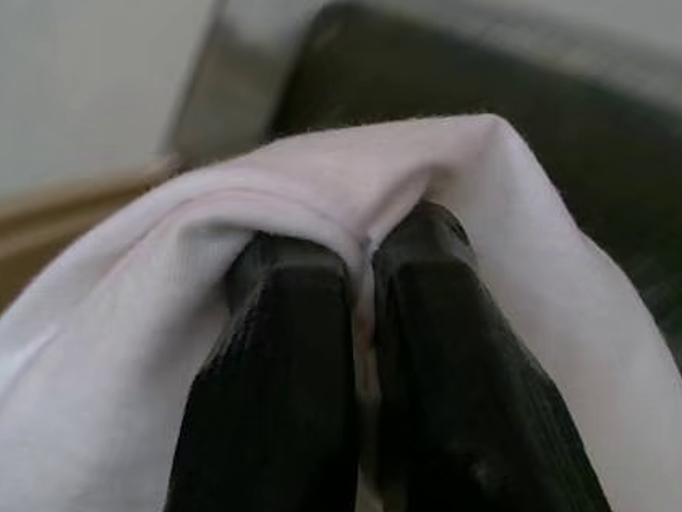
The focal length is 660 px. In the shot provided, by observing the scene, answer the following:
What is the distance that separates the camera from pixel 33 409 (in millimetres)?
88

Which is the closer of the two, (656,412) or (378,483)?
(378,483)

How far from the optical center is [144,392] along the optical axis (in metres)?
0.085

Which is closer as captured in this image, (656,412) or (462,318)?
(462,318)

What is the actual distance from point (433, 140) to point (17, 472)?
0.073 meters

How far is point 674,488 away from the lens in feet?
0.338

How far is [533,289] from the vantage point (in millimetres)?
106

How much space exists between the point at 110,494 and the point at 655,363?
0.274 ft

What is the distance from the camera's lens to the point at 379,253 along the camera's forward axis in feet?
0.269

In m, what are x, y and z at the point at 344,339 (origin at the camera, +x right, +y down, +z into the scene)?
(0.000, 0.008, 0.068)

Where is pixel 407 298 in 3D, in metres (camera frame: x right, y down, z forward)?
(0.007, 0.004, 0.072)

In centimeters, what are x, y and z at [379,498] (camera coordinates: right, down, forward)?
(0.4, 2.7, 7.6)

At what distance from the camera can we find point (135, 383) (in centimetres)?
8.5

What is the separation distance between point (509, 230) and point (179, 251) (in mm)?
52

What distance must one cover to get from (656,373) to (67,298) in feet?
0.295

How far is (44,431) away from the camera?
0.285 feet

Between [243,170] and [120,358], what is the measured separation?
0.029m

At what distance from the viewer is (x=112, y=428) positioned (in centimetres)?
8.6

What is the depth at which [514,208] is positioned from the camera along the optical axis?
0.105m

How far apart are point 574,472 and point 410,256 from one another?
2.8cm
